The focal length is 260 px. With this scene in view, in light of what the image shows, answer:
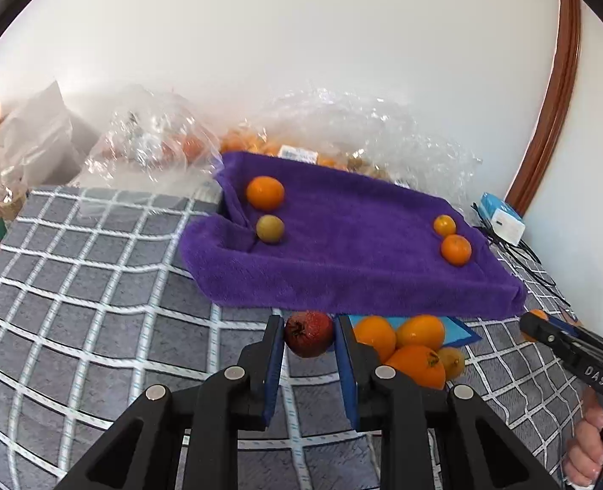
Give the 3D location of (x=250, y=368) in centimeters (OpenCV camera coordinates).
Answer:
(-1.7, 4.1, 7.9)

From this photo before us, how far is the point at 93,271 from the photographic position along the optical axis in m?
0.156

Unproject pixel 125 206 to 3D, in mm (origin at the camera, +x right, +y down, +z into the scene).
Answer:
(-174, -40, 216)

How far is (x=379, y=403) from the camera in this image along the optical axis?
0.066 m

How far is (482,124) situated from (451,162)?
0.642ft

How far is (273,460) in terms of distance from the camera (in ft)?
0.316

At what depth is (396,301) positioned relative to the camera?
189mm

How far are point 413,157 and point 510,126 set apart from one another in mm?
372

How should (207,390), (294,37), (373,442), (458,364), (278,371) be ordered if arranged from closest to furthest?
1. (207,390)
2. (278,371)
3. (373,442)
4. (458,364)
5. (294,37)

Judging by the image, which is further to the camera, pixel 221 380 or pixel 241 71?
pixel 241 71

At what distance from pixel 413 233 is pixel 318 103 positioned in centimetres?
24.8

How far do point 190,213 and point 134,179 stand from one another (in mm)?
87

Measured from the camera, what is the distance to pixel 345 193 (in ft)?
1.143

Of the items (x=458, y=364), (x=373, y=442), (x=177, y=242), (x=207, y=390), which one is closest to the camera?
(x=207, y=390)

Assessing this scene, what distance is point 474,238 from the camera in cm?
30.4

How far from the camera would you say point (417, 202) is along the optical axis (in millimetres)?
370

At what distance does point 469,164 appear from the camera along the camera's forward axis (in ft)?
1.338

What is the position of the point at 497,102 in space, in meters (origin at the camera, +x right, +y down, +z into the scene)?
(0.471, -0.355, 0.429)

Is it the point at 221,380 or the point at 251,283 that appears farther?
the point at 251,283

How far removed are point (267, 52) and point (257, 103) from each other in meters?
0.101

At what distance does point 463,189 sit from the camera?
46.1 centimetres

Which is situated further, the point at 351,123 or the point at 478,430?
the point at 351,123

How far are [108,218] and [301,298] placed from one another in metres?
0.197
